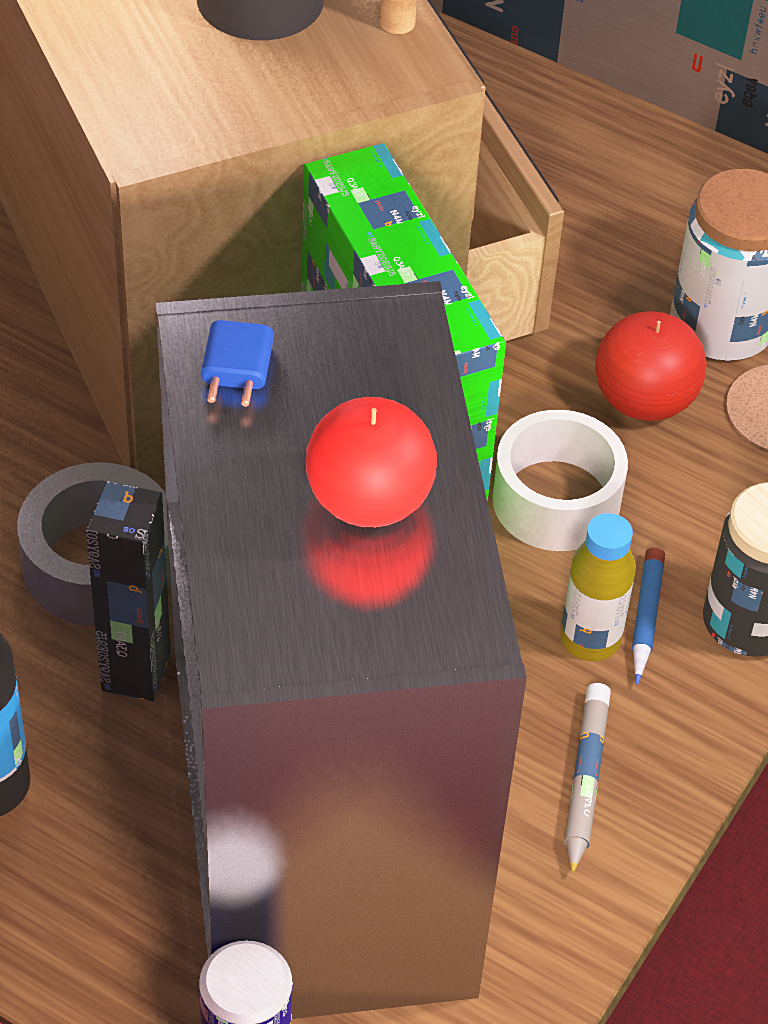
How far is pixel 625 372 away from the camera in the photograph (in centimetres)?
175.8

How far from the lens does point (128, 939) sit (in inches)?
59.74

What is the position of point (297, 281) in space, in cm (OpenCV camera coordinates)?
(-6.0, -16.0, 165.2)

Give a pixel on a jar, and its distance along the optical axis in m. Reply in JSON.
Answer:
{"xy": [726, 266], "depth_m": 1.766}

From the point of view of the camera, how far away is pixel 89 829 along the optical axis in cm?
156.7

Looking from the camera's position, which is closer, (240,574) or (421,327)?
(240,574)

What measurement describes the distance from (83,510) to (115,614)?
172mm

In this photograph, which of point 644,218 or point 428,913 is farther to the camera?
point 644,218

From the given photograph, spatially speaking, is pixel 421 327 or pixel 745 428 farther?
pixel 745 428

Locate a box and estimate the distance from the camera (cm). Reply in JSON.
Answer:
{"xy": [129, 590], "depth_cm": 153.4}

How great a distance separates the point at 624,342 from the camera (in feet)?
5.780

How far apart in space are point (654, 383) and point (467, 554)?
0.519m

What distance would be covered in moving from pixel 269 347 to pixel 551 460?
1.566ft

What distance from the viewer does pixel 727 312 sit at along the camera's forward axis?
1.801 meters

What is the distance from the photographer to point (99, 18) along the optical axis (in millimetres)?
1618

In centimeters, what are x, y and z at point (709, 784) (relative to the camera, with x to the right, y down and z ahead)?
(22.0, 18.4, 160.7)

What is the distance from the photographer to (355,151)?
5.162ft

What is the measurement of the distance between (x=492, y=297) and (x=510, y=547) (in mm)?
198

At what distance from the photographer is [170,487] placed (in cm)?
149.6
